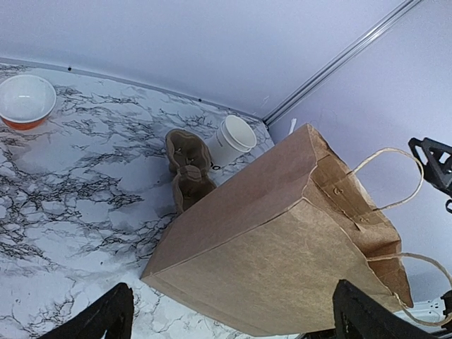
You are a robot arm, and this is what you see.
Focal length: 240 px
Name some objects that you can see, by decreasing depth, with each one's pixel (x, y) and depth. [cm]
1. cardboard cup holder: [189, 158]; 53.2 cm
2. white paper cup: [234, 138]; 48.1 cm

